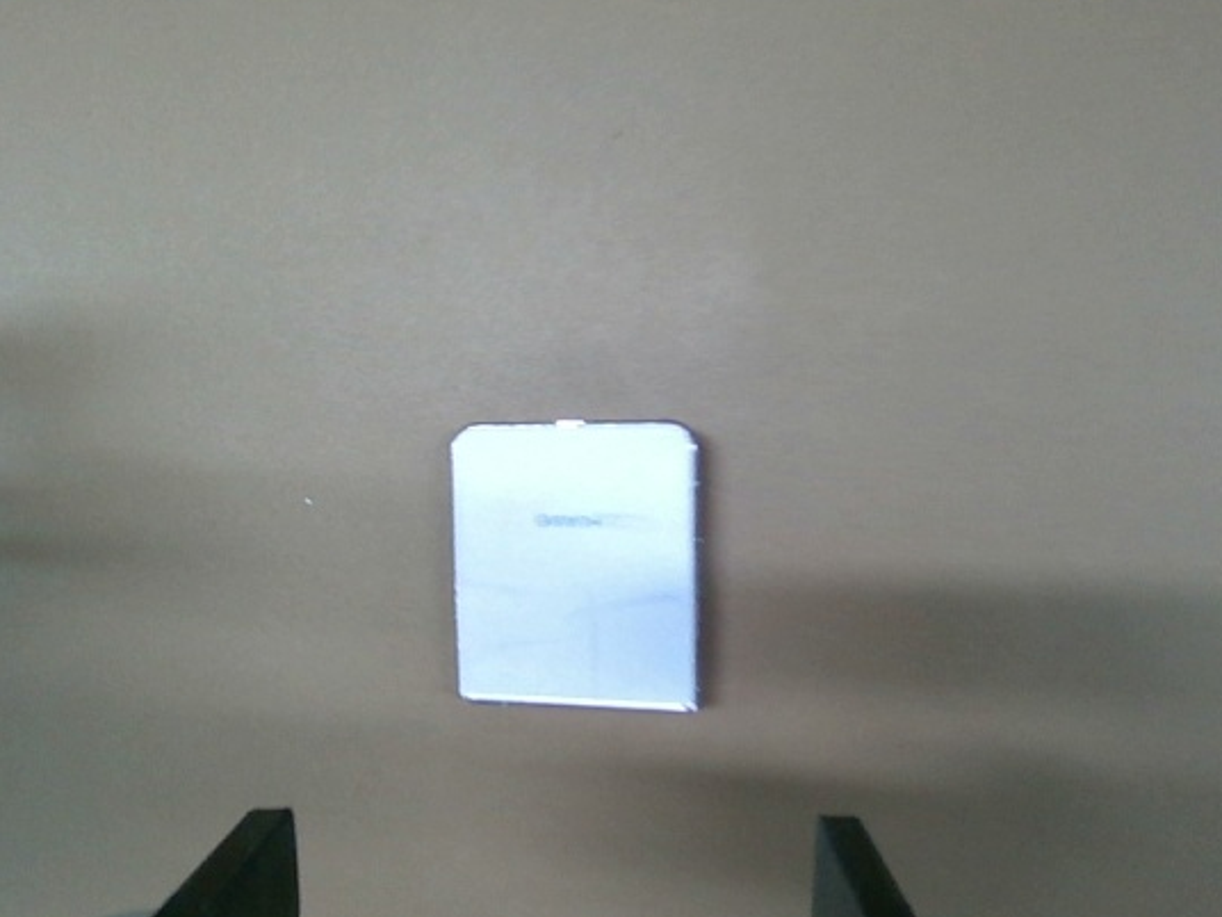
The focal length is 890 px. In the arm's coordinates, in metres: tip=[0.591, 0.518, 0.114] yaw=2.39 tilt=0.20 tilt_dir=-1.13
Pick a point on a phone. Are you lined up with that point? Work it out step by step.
Phone: at (577, 566)
Where the gripper would land: (644, 704)
Error right in the picture ≈ -0.019 m
Error up in the picture ≈ 0.041 m
Picture right, in the arm's axes = (cos(yaw), sin(yaw)) = (cos(2.39), sin(2.39)) = (-0.731, 0.683)
Picture up, in the arm's axes = (-sin(yaw), cos(yaw)) = (-0.683, -0.731)
Move = error right × picture right + error up × picture up = -0.019 × (-0.731, 0.683) + 0.041 × (-0.683, -0.731) = (-0.014, -0.043) m
Goal = tip + move = (0.591, 0.518) + (-0.014, -0.043) = (0.577, 0.475) m
Distance to move = √((-0.014)² + (-0.043)²) = 0.045 m
Lined up (within 0.02 m)? 0.045 ≥ 0.02, so no
